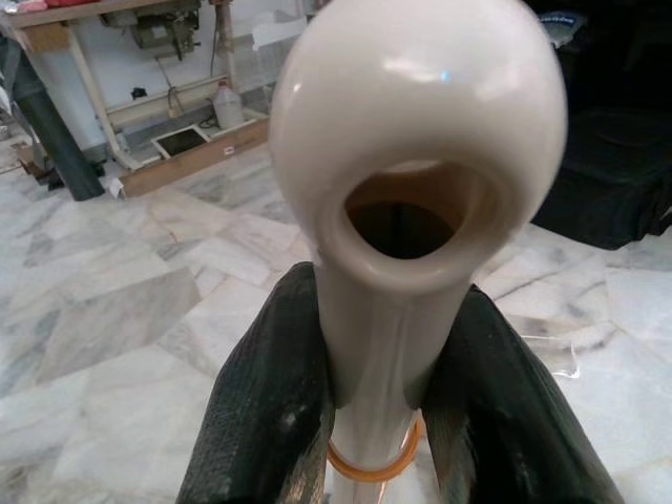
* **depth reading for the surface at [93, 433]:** 36.2 in
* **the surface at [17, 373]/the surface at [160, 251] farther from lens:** the surface at [160, 251]
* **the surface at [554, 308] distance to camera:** 40.4 in
